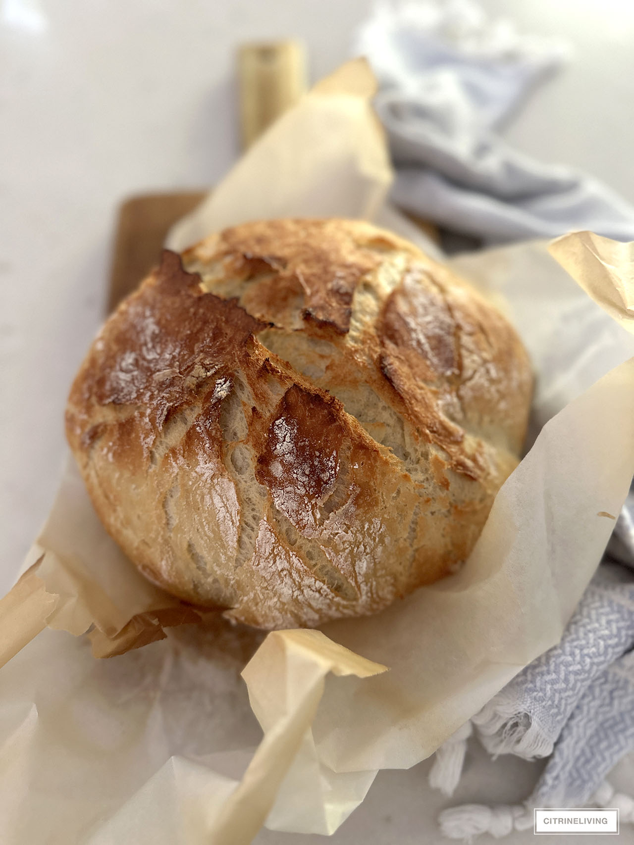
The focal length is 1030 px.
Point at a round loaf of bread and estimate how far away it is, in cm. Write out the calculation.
Pixel: (300, 419)
Edge pixels: (77, 456), (530, 382)
Size in pixels = √((530 − 77)² + (456 − 382)²) = 459 px
Real size ≈ 22.0 cm
Depth = focal length × real size / size in pixels = 1030 × 22.0 / 459 = 49.4 cm
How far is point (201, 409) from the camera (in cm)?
48.5
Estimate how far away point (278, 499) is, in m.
0.473
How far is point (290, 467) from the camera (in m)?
0.472
